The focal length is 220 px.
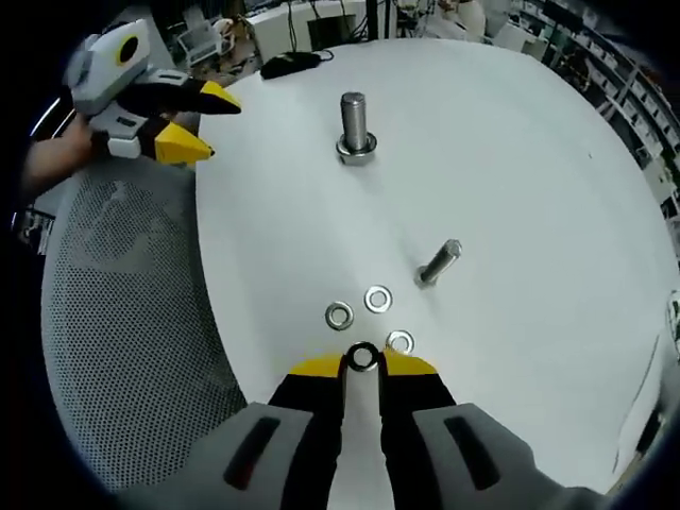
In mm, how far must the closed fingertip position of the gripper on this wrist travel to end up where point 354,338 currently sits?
24

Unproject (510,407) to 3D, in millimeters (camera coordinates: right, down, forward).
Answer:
(128, 124, 116)

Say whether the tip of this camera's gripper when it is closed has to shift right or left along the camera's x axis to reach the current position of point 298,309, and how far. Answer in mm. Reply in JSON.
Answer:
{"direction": "left", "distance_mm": 52}

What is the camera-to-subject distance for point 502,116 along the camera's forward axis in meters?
0.225

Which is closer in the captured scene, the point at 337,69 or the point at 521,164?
the point at 521,164

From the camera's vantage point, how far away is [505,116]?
0.225 meters

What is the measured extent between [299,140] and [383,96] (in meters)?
0.133

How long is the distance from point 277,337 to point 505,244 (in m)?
0.201

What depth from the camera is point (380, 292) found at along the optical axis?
0.158 metres

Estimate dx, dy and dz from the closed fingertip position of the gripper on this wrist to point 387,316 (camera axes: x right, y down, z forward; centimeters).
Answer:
(1.3, -1.2, 2.5)

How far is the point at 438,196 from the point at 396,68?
10.97 inches

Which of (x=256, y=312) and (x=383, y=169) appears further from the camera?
(x=383, y=169)

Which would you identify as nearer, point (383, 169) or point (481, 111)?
point (383, 169)

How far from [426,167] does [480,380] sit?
191 mm

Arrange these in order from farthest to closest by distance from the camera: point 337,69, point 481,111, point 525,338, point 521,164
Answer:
1. point 337,69
2. point 481,111
3. point 521,164
4. point 525,338

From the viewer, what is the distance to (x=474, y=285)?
15.4cm

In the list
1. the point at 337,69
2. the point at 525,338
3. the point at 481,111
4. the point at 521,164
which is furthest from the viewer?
the point at 337,69

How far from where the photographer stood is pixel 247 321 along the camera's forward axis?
157mm

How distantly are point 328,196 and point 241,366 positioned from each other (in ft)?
0.525

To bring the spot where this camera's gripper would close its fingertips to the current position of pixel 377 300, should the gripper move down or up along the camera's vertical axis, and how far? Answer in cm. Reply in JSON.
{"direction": "up", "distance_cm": 2.3}

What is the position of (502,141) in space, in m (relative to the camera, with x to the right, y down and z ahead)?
(0.183, -0.139, 0.205)

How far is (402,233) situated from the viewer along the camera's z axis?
0.173 meters

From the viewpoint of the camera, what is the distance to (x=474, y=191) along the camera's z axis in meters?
0.182

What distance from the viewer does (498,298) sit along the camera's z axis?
14.9 cm

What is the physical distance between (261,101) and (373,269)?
30.9 centimetres

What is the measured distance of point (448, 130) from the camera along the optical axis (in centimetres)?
21.3

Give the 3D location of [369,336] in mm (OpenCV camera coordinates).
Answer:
(11, 57, 149)
